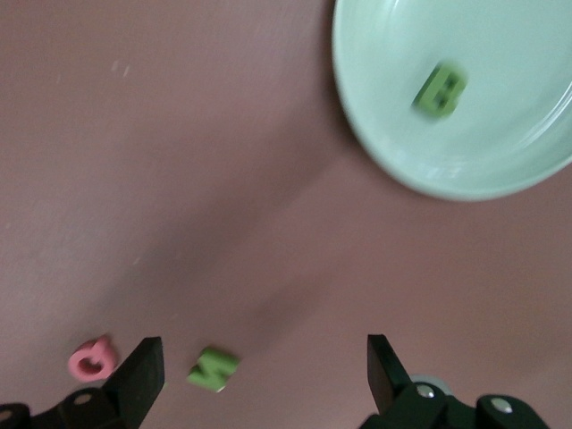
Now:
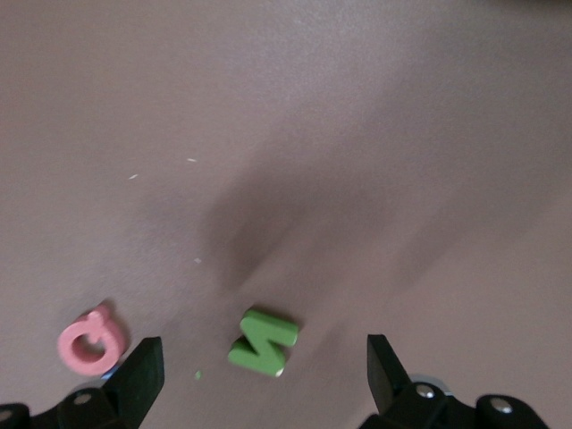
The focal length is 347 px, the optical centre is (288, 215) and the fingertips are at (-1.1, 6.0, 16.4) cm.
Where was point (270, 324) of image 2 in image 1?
[220, 358]
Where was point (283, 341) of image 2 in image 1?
[226, 371]
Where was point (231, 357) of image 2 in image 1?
[188, 378]
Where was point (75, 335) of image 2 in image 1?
[81, 357]
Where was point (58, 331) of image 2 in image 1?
[68, 351]
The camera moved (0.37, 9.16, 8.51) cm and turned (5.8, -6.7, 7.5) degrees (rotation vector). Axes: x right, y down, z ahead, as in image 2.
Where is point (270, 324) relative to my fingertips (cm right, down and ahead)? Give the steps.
Match in image 1: (220, 358)
Lens distortion: small
Corrected for the turn = (220, 358) rotated by (-5.8, 6.7, -7.5) degrees = (281, 404)
Parallax in y = 404 - 324 = 80 px
Pixels from centre = 404 - 215 = 189 px
Depth = (focal length × move down - pixels from centre × move ahead) / parallax = (347 × 9.16 - 189 × 8.51) / 80 = (3178.52 - 1608.39) / 80 = 1570.13 / 80 = 19.6 cm
Right of the camera = (x - centre x) × depth / focal length = (270 - 288) × 19.6 / 347 = -1.0 cm
Down from the camera = (y - centre y) × depth / focal length = (324 - 215) × 19.6 / 347 = 6.2 cm
From the fingertips = (right, down, depth) - fingertips = (-1.0, 6.2, 19.6) - (-1.1, 6.0, 16.4) = (0.1, 0.2, 3.2) cm
Between the fingers? no
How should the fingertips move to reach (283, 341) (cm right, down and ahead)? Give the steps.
Match in image 1: (226, 371)
Lens distortion: small
Corrected for the turn = (226, 371) rotated by (-5.8, 6.7, -7.5) degrees = (289, 418)
Parallax in y = 418 - 341 = 77 px
Pixels from centre = 418 - 215 = 203 px
Depth = (focal length × move down - pixels from centre × move ahead) / parallax = (347 × 9.16 - 203 × 8.51) / 77 = (3178.52 - 1727.53) / 77 = 1450.99 / 77 = 18.8 cm
Right of the camera = (x - centre x) × depth / focal length = (283 - 288) × 18.8 / 347 = -0.3 cm
Down from the camera = (y - centre y) × depth / focal length = (341 - 215) × 18.8 / 347 = 6.8 cm
From the fingertips = (right, down, depth) - fingertips = (-0.3, 6.8, 18.8) - (-1.1, 6.0, 16.4) = (0.8, 0.8, 2.4) cm
Between the fingers? no
